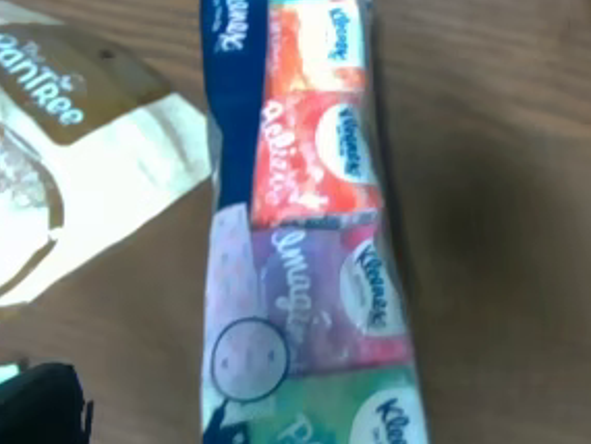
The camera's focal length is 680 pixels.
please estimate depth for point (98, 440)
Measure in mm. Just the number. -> 283
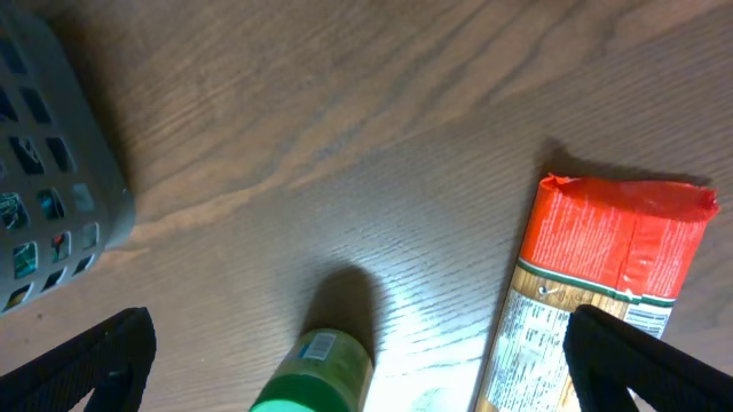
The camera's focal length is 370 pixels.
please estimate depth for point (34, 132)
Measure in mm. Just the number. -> 239
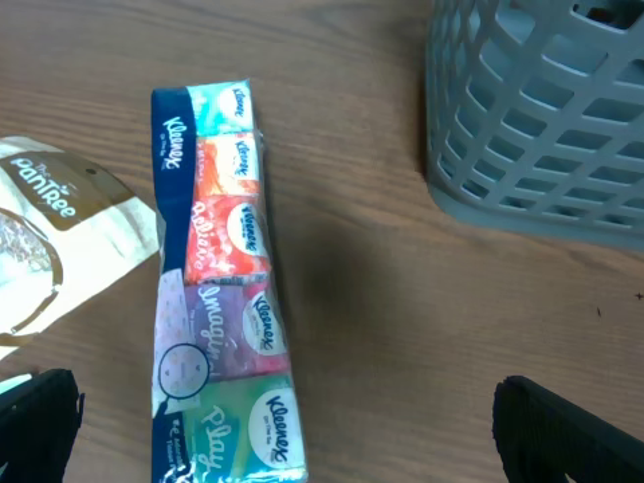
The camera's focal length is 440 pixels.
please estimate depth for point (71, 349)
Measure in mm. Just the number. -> 264
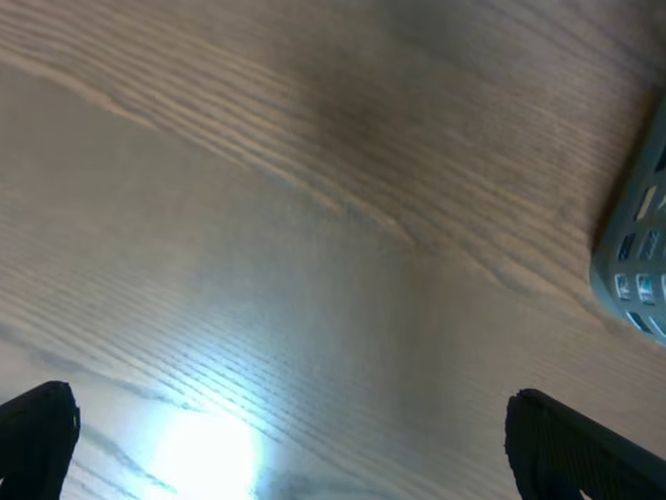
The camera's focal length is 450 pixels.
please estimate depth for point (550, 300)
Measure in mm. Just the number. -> 367
